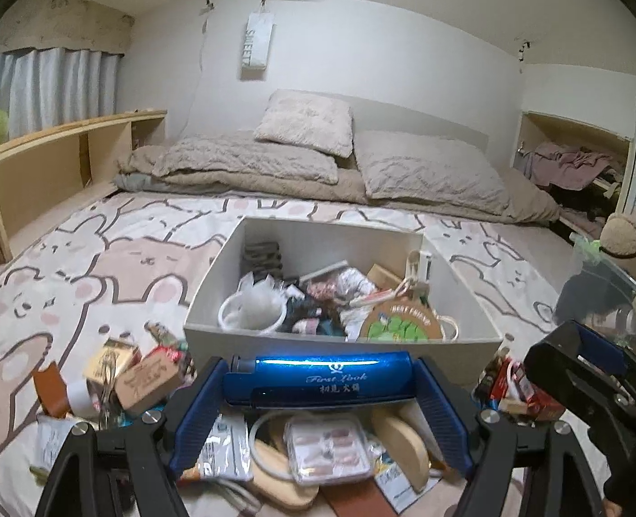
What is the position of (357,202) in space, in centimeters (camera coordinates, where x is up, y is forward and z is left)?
(19.7, 95.3, -13.7)

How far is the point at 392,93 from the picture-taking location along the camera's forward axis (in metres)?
1.153

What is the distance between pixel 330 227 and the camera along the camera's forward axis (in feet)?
1.443

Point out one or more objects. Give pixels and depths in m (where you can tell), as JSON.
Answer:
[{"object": "shiny blue bar-shaped case", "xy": [321, 377], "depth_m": 0.100}, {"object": "wooden shelf", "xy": [51, 158]}, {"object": "clear plastic case", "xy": [328, 446]}, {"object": "white box", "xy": [276, 343], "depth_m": 0.208}, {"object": "wooden stamp block", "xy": [147, 381], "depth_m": 0.218}, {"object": "red box", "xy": [547, 408]}]

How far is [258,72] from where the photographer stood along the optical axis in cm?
107.4

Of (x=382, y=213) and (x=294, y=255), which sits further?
(x=382, y=213)

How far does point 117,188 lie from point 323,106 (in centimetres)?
88.1

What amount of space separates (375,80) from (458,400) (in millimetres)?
1405

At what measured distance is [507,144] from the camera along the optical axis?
1.265m

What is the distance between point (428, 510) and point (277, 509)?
0.139 m

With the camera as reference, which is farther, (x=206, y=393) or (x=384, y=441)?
(x=384, y=441)

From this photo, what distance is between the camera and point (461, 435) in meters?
0.059

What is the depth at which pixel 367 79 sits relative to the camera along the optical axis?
3.654 ft

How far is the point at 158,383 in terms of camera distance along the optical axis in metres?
0.215

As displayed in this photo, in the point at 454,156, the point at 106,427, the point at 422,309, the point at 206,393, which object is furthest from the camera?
the point at 454,156

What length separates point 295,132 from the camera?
0.990 metres

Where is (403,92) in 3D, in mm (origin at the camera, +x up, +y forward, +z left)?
(832, 1149, -418)

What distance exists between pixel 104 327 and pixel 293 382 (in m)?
0.386
